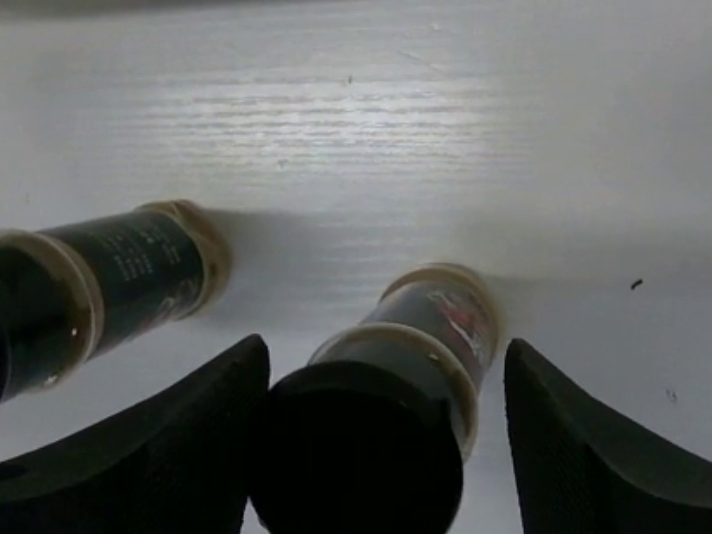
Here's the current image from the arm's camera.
[request] How far away does the dark jar @ (394, 419) sit from the point where this was shot? Answer in a sentence.
[reply] The distance from the camera to the dark jar @ (394, 419) comes out to 11.5cm.
[request] what depth is the point at (272, 21) at
Tell me briefly.
[reply] The point at (272, 21) is at a depth of 21.4cm.
[request] What's the depth to the point at (412, 391)? Answer in a sentence.
[reply] Looking through the camera, the point at (412, 391) is about 11.6cm away.
[request] Camera distance of the point at (192, 413)? Answer in a sentence.
[reply] From the viewpoint of this photo, the point at (192, 413) is 10.2cm away.
[request] I'm wondering how far the point at (189, 111) is from the dark jar @ (394, 419). Answer in a sentence.
[reply] From the dark jar @ (394, 419) to the point at (189, 111) it is 15.0cm.
[request] Calculate the distance from the point at (37, 156) to the point at (114, 61). Answer in a sentence.
[reply] A straight line from the point at (37, 156) to the point at (114, 61) would be 4.6cm long.
[request] Estimate the camera's range to the point at (114, 61). Tell me briefly.
[reply] From the lens, the point at (114, 61) is about 23.2cm away.
[request] Estimate depth: the point at (189, 111). Answer in a sentence.
[reply] The estimated depth of the point at (189, 111) from the camera is 22.8cm.
